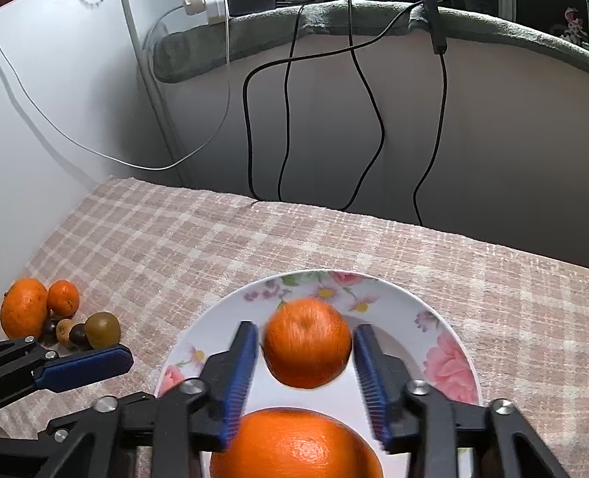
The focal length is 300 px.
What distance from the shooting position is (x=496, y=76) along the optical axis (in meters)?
0.228

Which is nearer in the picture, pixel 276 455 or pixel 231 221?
pixel 276 455

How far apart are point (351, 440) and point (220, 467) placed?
0.055 m

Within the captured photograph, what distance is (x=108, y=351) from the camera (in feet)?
0.418

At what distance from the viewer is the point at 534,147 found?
0.822 ft

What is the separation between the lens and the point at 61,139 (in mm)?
348

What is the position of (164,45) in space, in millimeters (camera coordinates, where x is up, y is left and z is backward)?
(330, 220, -386)

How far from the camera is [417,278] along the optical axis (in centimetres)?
21.6

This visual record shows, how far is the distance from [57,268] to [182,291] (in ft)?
0.730

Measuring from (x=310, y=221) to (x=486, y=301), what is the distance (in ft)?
0.567

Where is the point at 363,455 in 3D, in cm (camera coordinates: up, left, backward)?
(-8.3, -2.6, -8.9)

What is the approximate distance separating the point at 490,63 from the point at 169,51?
464mm

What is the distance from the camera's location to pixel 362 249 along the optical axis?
24.7 cm

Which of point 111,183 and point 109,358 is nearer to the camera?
point 109,358

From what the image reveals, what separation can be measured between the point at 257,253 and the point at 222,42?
0.314 meters

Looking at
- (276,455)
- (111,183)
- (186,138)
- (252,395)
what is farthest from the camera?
(186,138)

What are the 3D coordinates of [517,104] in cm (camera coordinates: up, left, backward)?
(15.5, -24.4, -23.3)

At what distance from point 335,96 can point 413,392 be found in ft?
1.158

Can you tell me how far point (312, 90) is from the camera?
349 mm

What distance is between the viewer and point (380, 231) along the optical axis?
0.853ft

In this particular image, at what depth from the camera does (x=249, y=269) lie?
249 millimetres

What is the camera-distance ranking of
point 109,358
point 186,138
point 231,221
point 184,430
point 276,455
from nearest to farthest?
point 184,430, point 276,455, point 109,358, point 231,221, point 186,138

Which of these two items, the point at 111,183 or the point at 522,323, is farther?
the point at 111,183
